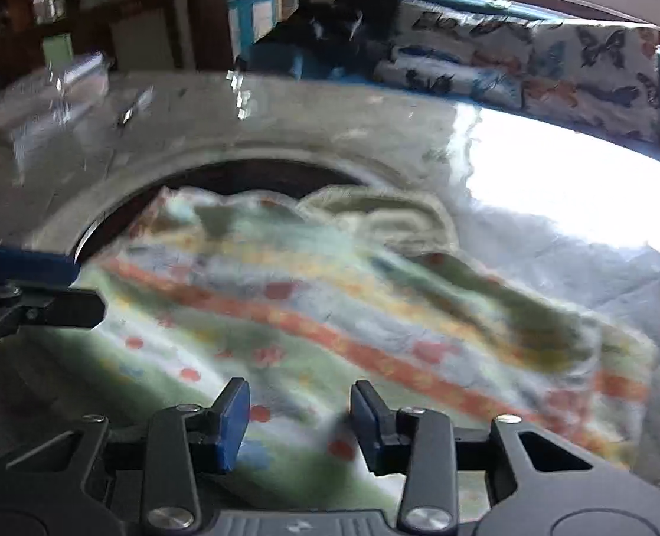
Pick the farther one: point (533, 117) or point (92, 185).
point (533, 117)

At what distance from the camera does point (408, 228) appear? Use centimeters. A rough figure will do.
27 cm

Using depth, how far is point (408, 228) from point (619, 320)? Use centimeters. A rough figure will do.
14 cm

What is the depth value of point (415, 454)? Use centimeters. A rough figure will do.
7 cm

